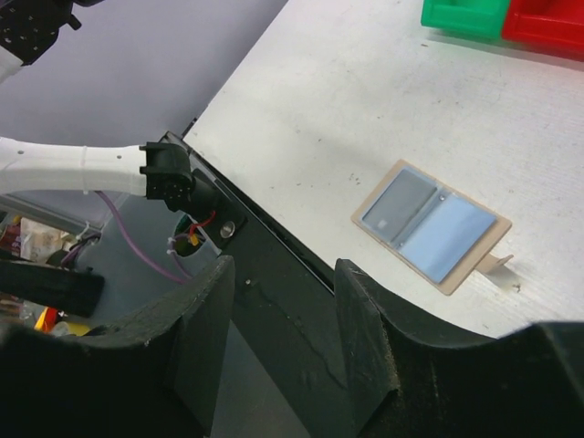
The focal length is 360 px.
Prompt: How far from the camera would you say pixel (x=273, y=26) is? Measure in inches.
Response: Around 30.8 inches.

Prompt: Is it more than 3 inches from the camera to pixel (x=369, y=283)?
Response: yes

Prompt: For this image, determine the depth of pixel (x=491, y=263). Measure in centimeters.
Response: It's about 37.3 centimeters away.

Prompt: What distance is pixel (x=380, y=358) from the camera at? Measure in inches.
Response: Looks like 2.9 inches.

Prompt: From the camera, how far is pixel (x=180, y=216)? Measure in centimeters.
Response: Its depth is about 69.7 centimeters.

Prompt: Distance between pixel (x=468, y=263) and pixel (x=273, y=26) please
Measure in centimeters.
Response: Looks like 65.7 centimeters.

